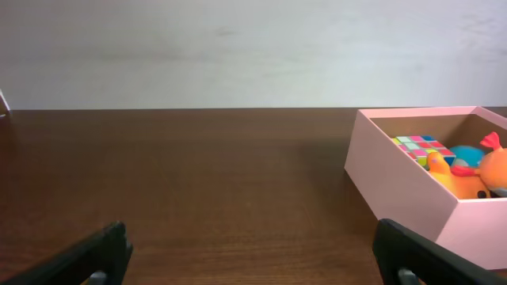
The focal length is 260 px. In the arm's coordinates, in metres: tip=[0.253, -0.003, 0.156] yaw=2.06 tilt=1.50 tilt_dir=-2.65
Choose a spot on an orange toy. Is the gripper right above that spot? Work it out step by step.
Orange toy: at (492, 171)
Where the gripper would land: below the image
Gap right in the image ≈ 0.254 m
Gap up in the image ≈ 0.155 m
Image right, in the arm's axes = (cos(yaw), sin(yaw)) = (cos(2.06), sin(2.06)) = (-0.470, 0.883)
Image up, in the arm's axes = (-sin(yaw), cos(yaw)) = (-0.883, -0.470)
Move = gap right × image right + gap up × image up = 0.254 × (-0.470, 0.883) + 0.155 × (-0.883, -0.470) = (-0.256, 0.151) m
New position = tip + move = (0.253, -0.003) + (-0.256, 0.151) = (-0.003, 0.148) m
Distance to move = √((-0.256)² + 0.151²) = 0.297 m
Lined up (within 0.02 m)? 0.297 ≥ 0.02, so no
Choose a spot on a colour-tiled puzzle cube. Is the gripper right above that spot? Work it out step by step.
Colour-tiled puzzle cube: at (417, 146)
Where the gripper would land: below the image
Gap right in the image ≈ 0.235 m
Gap up in the image ≈ 0.250 m
Image right, in the arm's axes = (cos(yaw), sin(yaw)) = (cos(2.06), sin(2.06)) = (-0.470, 0.883)
Image up, in the arm's axes = (-sin(yaw), cos(yaw)) = (-0.883, -0.470)
Move = gap right × image right + gap up × image up = 0.235 × (-0.470, 0.883) + 0.250 × (-0.883, -0.470) = (-0.331, 0.090) m
New position = tip + move = (0.253, -0.003) + (-0.331, 0.090) = (-0.078, 0.087) m
Distance to move = √((-0.331)² + 0.090²) = 0.343 m
Lined up (within 0.02 m)? 0.343 ≥ 0.02, so no
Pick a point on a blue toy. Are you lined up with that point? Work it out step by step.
Blue toy: at (469, 154)
Where the gripper would land: below the image
Gap right in the image ≈ 0.293 m
Gap up in the image ≈ 0.228 m
Image right, in the arm's axes = (cos(yaw), sin(yaw)) = (cos(2.06), sin(2.06)) = (-0.470, 0.883)
Image up, in the arm's axes = (-sin(yaw), cos(yaw)) = (-0.883, -0.470)
Move = gap right × image right + gap up × image up = 0.293 × (-0.470, 0.883) + 0.228 × (-0.883, -0.470) = (-0.339, 0.152) m
New position = tip + move = (0.253, -0.003) + (-0.339, 0.152) = (-0.086, 0.149) m
Distance to move = √((-0.339)² + 0.152²) = 0.372 m
Lined up (within 0.02 m)? 0.372 ≥ 0.02, so no
